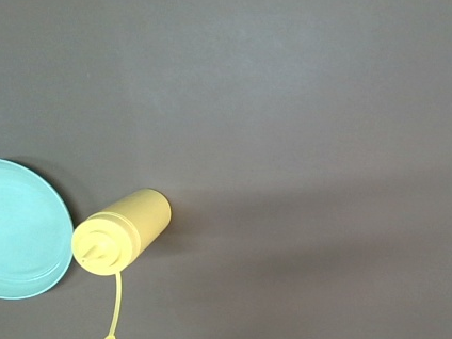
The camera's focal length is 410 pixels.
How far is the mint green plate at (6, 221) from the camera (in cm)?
58.8
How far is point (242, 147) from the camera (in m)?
0.552
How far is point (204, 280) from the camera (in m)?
0.605
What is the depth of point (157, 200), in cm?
53.7
